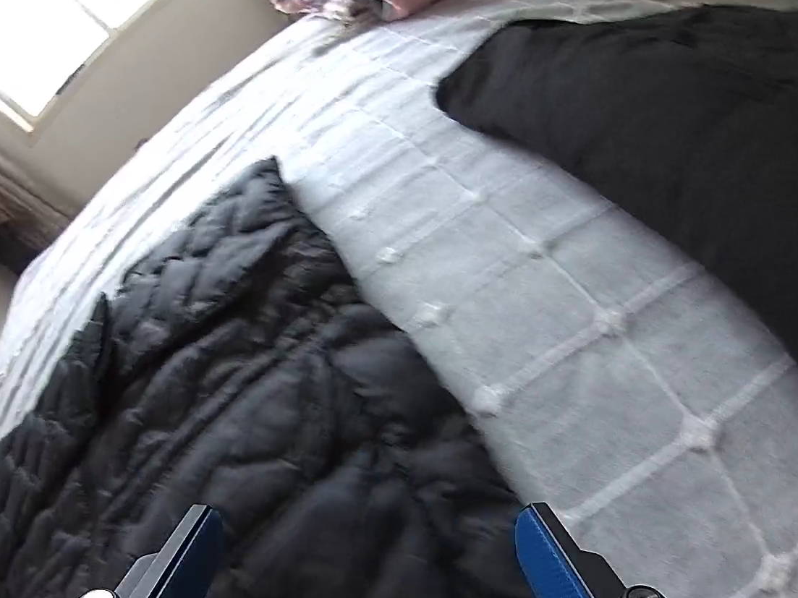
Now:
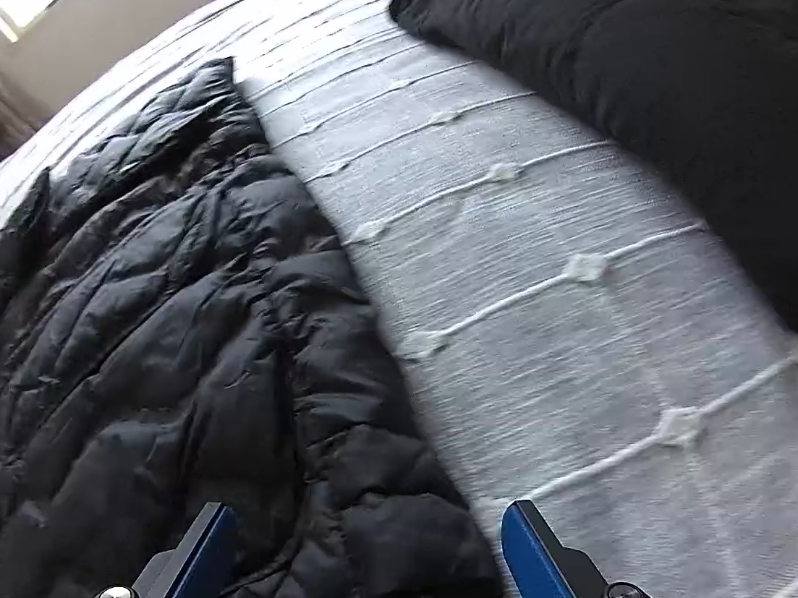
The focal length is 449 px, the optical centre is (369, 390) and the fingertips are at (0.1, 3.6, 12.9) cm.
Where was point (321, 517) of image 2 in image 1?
out of view
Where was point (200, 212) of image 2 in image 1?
[314, 392]
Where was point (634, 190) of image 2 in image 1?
[731, 329]
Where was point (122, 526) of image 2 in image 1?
out of view
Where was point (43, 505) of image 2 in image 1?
out of view
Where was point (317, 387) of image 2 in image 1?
[485, 596]
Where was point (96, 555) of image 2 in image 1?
out of view
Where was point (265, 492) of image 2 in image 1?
out of view
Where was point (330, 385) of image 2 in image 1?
[498, 597]
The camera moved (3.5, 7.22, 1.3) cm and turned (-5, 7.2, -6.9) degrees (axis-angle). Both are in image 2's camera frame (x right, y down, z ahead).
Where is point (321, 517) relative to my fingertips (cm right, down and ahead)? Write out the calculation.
Match in image 1: out of view, so can't triangulate
Depth by eye ≈ 13.7 cm
Right of the camera = (x − centre x) × depth / focal length = (321 − 369) × 13.7 / 449 = -1.5 cm
Down from the camera = (y − centre y) × depth / focal length = (517 − 390) × 13.7 / 449 = 3.9 cm
From the fingertips = (right, down, depth) − fingertips = (-1.5, 3.9, 13.7) − (0.1, 3.6, 12.9) = (-1.6, 0.3, 0.8) cm
Between the fingers? maybe
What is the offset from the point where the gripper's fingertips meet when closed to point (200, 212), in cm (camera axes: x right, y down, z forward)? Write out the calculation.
Match in image 1: (314, 392)
Lens distortion: too large to triangulate
Depth by eye ≈ 21.7 cm
Right of the camera ≈ -9.2 cm
Down from the camera ≈ -9.6 cm
From the fingertips = (right, down, depth) − fingertips = (-9.2, -9.6, 21.7) − (0.1, 3.6, 12.9) = (-9.3, -13.2, 8.8) cm
Between the fingers? no
